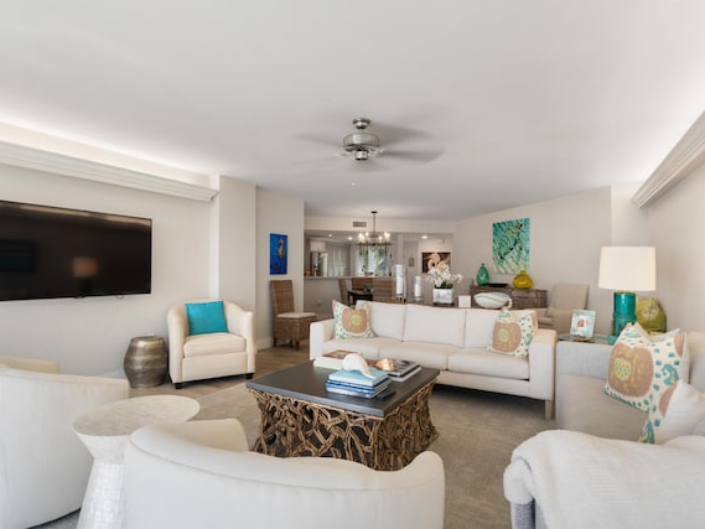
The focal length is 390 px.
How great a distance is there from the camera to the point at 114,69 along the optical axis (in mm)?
2353

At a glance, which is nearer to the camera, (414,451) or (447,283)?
(414,451)

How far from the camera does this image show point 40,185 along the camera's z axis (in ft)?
11.9

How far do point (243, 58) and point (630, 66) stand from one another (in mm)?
2200

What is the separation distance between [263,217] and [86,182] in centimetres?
245

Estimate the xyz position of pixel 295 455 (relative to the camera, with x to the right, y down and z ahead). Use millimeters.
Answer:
(-348, 1164, 2400)

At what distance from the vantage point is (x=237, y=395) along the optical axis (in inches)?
149

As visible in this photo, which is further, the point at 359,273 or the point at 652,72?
the point at 359,273

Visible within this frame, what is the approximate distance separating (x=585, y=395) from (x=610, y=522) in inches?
68.2

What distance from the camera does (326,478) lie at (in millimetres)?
771

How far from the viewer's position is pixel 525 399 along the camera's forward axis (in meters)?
3.84

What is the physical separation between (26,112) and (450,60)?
3.19 m

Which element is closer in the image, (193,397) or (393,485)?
(393,485)

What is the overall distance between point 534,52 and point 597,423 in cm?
195

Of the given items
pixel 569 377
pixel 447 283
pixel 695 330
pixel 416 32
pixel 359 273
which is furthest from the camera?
pixel 359 273

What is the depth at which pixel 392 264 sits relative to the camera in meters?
11.0

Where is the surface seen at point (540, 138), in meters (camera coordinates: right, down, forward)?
(1.66, -1.12, 3.48)

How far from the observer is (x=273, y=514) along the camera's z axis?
75 centimetres

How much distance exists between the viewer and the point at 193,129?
132 inches

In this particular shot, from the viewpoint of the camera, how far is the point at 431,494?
0.90 meters

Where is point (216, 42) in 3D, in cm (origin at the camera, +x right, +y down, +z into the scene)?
(-71, -116, 205)

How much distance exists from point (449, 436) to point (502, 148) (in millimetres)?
2653

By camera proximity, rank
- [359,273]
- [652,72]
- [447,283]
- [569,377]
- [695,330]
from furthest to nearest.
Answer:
[359,273]
[447,283]
[695,330]
[569,377]
[652,72]
